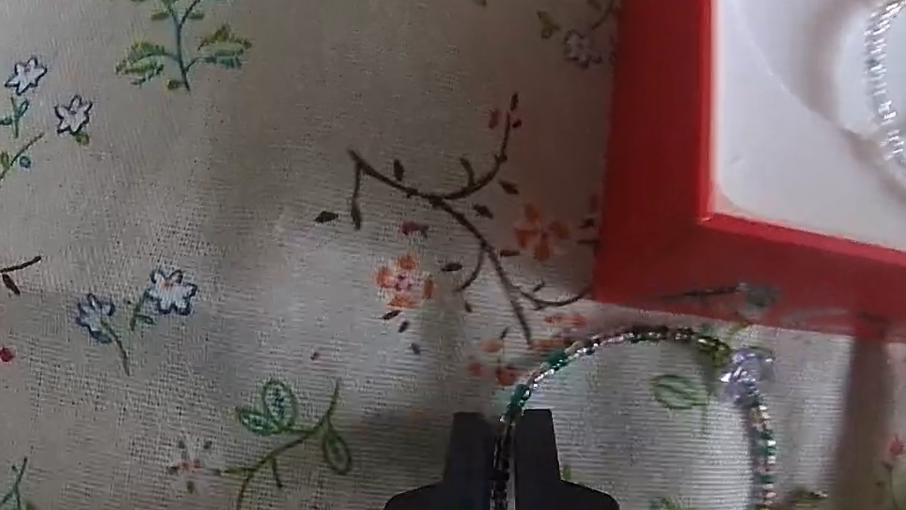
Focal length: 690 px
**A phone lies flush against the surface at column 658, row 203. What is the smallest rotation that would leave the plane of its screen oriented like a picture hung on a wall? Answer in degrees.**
4

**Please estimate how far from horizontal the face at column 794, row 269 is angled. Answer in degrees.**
89

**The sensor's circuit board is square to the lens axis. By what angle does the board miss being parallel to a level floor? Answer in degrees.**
14

